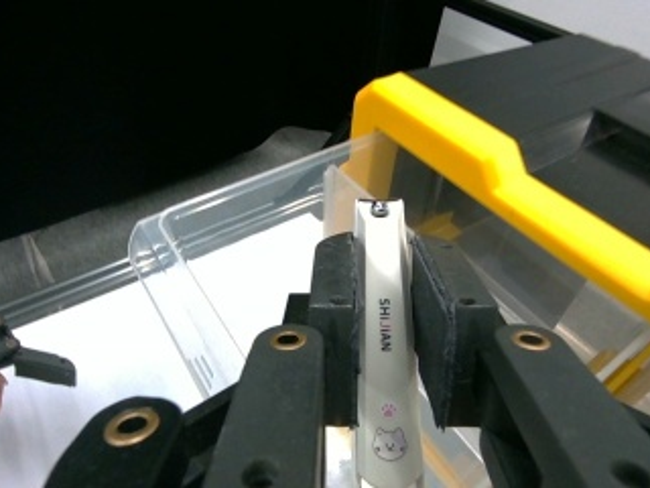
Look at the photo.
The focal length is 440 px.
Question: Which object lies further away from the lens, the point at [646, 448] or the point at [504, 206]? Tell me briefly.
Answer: I'd go with the point at [504, 206].

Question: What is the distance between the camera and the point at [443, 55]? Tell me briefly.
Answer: Estimated at 167.1 cm.

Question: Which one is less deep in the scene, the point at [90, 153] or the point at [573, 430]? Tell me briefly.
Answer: That would be the point at [573, 430].

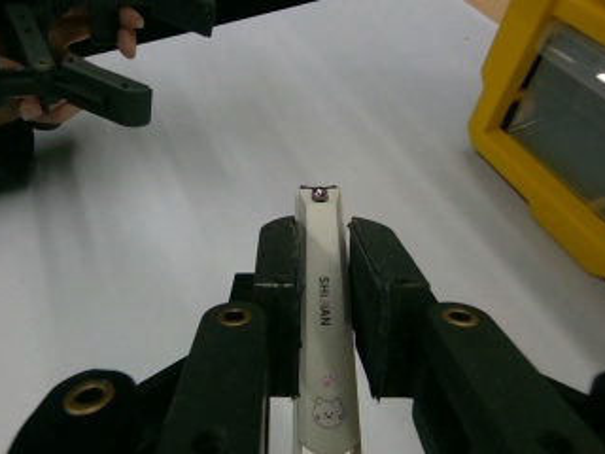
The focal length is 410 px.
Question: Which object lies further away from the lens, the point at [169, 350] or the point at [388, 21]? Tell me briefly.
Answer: I'd go with the point at [388, 21].

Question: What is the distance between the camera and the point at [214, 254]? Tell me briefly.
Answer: Estimated at 26.1 cm.

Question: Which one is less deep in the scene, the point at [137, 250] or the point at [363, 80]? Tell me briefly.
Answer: That would be the point at [137, 250].

